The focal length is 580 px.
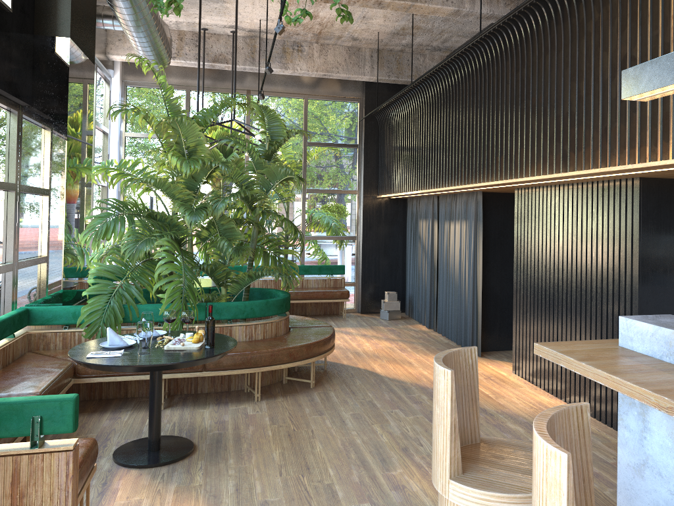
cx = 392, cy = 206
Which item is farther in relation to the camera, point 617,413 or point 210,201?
point 210,201

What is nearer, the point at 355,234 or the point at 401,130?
the point at 401,130

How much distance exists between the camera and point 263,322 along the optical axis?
5763 mm

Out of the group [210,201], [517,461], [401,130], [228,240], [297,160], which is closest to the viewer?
[517,461]

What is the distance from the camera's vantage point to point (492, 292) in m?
7.46

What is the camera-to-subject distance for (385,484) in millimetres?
3686

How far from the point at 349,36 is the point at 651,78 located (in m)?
6.76

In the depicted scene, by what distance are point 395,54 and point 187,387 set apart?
6.29 meters

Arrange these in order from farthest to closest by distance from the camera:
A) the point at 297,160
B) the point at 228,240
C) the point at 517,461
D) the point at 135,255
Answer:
the point at 297,160 → the point at 228,240 → the point at 135,255 → the point at 517,461

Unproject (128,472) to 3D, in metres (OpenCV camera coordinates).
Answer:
(-1.71, 1.73, 3.79)

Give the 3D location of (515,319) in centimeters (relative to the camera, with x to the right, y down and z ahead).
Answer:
(134, 123, 639)

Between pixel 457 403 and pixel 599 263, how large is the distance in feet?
9.48

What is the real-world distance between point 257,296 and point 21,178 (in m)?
2.64

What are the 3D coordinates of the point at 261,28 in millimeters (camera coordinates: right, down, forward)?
(-1947, -2629, 8661)

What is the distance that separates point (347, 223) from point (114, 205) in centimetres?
504

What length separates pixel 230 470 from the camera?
12.6 feet

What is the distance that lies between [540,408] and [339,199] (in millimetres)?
5884

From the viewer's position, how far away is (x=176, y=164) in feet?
19.7

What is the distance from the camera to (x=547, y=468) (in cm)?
148

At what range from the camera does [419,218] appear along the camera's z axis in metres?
9.49

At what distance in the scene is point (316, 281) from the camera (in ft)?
32.8

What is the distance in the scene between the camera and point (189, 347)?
13.2 ft

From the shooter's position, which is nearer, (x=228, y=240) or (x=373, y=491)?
(x=373, y=491)
